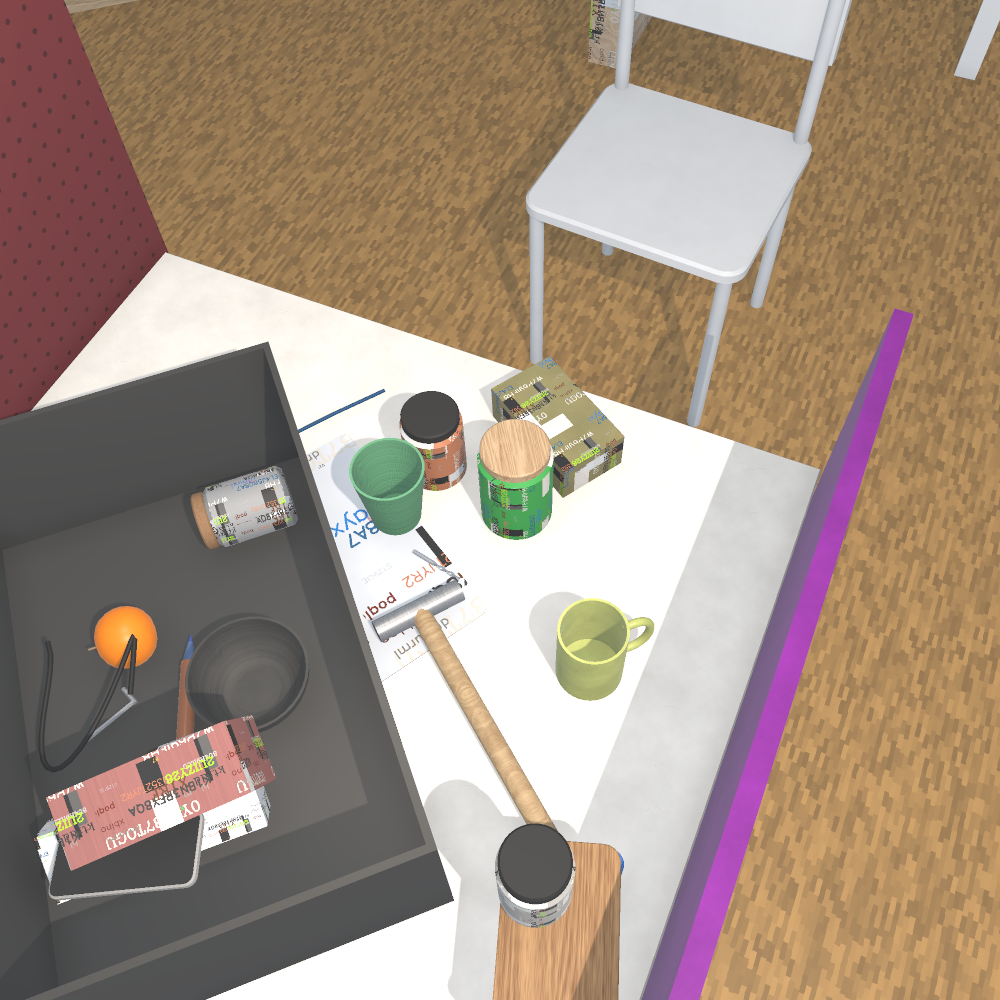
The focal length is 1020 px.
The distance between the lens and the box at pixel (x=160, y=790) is 33.7 inches.
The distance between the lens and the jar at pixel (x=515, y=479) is 45.2 inches.
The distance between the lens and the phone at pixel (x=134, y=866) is 37.5 inches.
